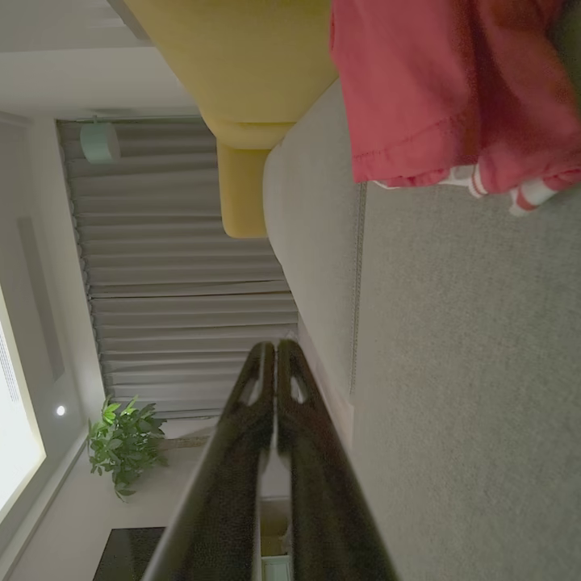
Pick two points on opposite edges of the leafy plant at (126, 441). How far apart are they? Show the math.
Actual size ≈ 71.8 cm
Opposite edges: (92, 472), (155, 417)
Apparent size = √((155 − 92)² + (472 − 417)²) = 84 px
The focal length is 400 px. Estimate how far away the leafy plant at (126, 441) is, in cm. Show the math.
Depth = focal length × actual size / apparent size = 400 × 71.8 / 84 = 341.9 cm
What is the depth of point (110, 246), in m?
3.71
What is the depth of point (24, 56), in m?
1.58
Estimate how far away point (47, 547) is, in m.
2.84
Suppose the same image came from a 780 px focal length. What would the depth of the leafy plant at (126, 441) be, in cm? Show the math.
Depth = focal length × actual size / apparent size = 780 × 71.8 / 84 = 666.7 cm
